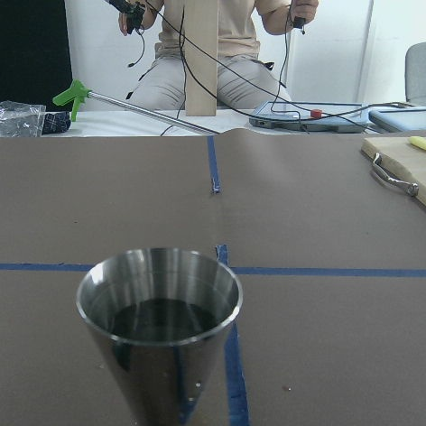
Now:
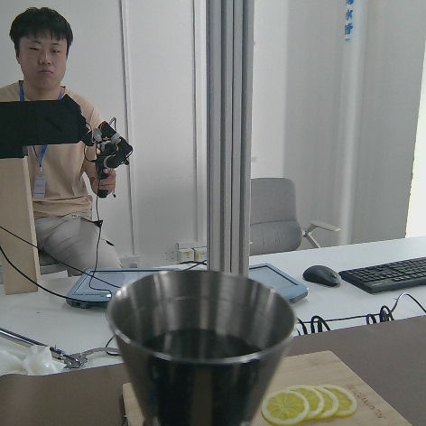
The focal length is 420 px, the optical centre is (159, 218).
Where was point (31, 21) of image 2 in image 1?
out of view
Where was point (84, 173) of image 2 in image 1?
[254, 11]
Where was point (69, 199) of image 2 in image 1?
[240, 39]
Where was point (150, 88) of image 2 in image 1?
out of view
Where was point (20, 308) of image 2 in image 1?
[204, 124]
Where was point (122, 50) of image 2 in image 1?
out of view
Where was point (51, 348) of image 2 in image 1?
hidden
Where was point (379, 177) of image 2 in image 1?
out of view
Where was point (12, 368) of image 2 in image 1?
hidden
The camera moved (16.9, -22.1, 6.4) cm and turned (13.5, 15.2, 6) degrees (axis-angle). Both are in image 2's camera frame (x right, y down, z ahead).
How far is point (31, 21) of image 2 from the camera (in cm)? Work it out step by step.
Same point in image 1: out of view, so can't triangulate
Depth by eye ≈ 162.1 cm
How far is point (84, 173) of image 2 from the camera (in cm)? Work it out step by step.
Same point in image 1: (254, 11)
Lens distortion: small
Without the rotation = (254, 11) rotated by (-13.5, -15.2, -6) degrees = (123, 124)
Shift in y = 124 − 173 = -49 px
Pixels from centre = 124 − 218 = -94 px
Depth = (focal length × move down − pixels from centre × move ahead) ÷ shift = (420 × (-22.1) − (-94) × 6.4) ÷ (-49) = (-9282 − (-601.6)) ÷ (-49) = -8680.4 ÷ (-49) = 177.2 cm
